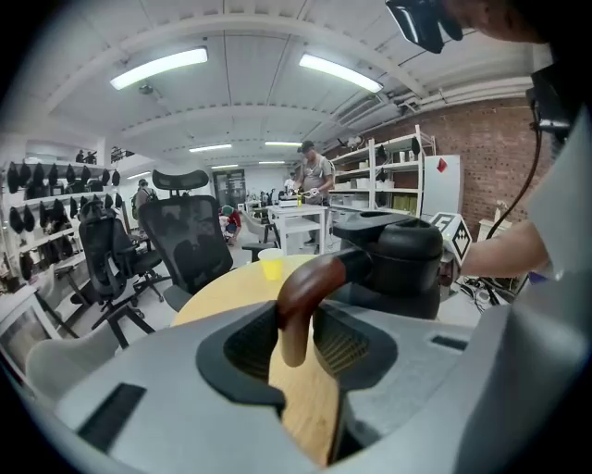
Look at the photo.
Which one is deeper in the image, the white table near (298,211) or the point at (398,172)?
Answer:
the point at (398,172)
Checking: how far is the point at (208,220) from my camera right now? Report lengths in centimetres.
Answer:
85.6 centimetres
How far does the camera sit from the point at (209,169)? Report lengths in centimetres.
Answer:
502.3 centimetres
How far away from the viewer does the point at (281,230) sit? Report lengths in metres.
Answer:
1.498 metres
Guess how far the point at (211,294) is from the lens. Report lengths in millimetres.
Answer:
308 millimetres
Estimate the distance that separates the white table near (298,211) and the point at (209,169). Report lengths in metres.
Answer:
5.590 metres
